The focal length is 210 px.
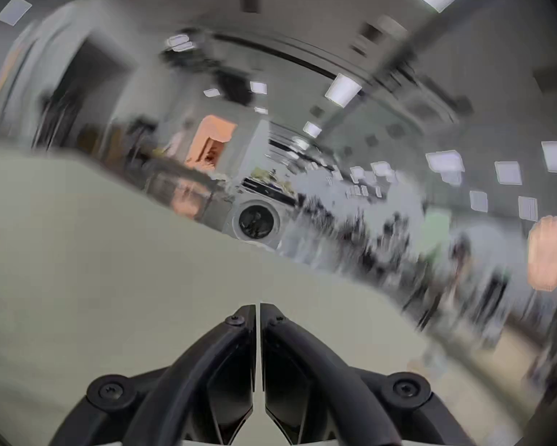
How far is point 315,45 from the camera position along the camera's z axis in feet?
13.36

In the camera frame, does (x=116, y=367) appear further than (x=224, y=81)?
No

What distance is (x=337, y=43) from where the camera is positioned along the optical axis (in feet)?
12.47

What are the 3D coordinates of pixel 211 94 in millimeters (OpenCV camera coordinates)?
(-2287, -4518, 6026)

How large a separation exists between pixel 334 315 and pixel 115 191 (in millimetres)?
1037

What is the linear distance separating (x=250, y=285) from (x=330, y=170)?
25.825 ft

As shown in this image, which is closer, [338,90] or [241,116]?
[338,90]

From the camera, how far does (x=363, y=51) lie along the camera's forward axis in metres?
3.75

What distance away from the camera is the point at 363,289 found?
0.90m

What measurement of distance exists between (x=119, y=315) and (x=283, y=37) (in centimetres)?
637.5

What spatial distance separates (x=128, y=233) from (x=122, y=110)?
5.75 meters

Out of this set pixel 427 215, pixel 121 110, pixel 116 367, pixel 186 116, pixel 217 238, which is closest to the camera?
pixel 116 367

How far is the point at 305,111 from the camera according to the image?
712.9cm

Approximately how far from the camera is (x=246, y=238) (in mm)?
2071

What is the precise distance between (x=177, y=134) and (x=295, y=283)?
6.84 meters

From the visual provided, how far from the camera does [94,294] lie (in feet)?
0.82

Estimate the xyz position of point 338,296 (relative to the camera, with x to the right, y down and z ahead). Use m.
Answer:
(0.225, 0.270, 0.715)

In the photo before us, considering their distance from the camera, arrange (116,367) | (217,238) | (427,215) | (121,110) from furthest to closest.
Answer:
(427,215) → (121,110) → (217,238) → (116,367)

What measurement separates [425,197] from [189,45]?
928.8cm

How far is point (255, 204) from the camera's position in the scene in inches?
78.25

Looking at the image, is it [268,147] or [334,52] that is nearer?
[334,52]

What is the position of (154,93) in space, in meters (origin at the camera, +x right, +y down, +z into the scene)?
(-3.670, -3.897, 4.596)

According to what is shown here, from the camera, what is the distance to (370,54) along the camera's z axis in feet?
12.50
